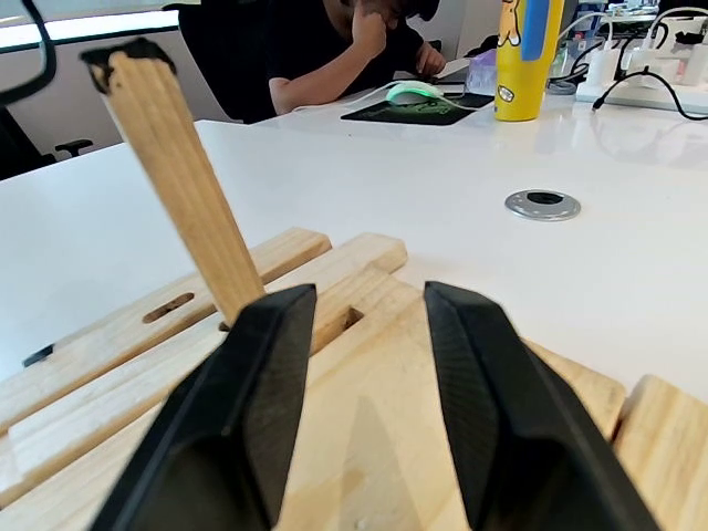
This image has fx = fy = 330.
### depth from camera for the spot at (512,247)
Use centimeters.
about 24.2 cm

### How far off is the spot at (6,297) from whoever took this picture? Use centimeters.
about 26.0 cm

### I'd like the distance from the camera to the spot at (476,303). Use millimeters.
about 76 mm

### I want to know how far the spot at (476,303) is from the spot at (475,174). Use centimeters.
about 32.9 cm

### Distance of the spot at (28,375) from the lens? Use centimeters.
about 16.4 cm

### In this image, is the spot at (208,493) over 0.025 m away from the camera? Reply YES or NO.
YES

